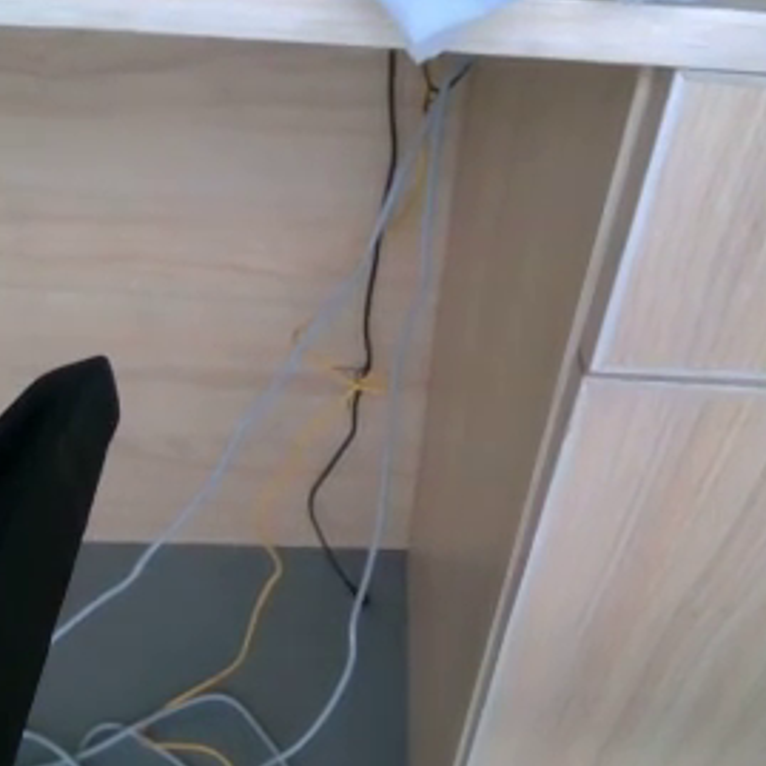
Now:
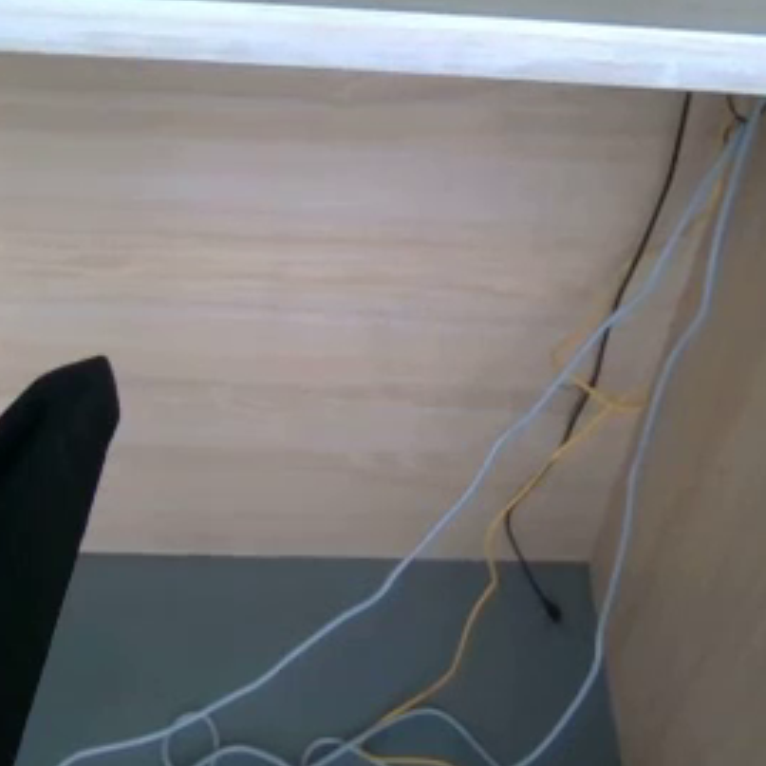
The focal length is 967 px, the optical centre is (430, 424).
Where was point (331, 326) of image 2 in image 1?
[92, 304]
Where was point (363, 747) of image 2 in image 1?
[143, 732]
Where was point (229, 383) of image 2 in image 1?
[1, 361]
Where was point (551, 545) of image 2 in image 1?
[365, 532]
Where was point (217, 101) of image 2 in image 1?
out of view
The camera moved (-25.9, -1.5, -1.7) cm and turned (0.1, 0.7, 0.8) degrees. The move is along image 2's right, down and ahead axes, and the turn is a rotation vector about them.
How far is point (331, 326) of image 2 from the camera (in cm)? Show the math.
In image 1: (92, 304)
Lens distortion: small
With the camera's turn undone = (92, 304) rotated by (-0.1, -0.7, -0.8) degrees = (77, 310)
Parallax in x = 77 − 331 = -254 px
Pixels from centre = 77 − 430 = -353 px
Depth = (focal length × move right − pixels from centre × move ahead) ÷ parallax = (967 × (-25.9) − (-353) × (-1.7)) ÷ (-254) = (-25045.3 − 600.1) ÷ (-254) = -25645.4 ÷ (-254) = 101.0 cm
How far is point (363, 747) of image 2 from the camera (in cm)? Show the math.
In image 1: (143, 732)
Lens distortion: small
With the camera's turn undone = (143, 732) rotated by (-0.1, -0.7, -0.8) degrees = (134, 739)
Parallax in x = 134 − 363 = -229 px
Pixels from centre = 134 − 430 = -296 px
Depth = (focal length × move right − pixels from centre × move ahead) ÷ parallax = (967 × (-25.9) − (-296) × (-1.7)) ÷ (-229) = (-25045.3 − 503.2) ÷ (-229) = -25548.5 ÷ (-229) = 111.6 cm
